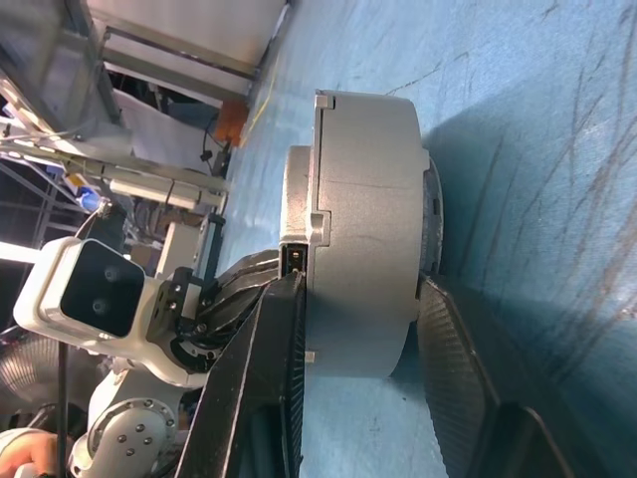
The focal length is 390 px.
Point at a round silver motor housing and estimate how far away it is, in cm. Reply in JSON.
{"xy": [359, 189], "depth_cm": 9.3}
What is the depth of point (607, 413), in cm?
7.2
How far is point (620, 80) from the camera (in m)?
0.08
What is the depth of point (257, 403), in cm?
6.0
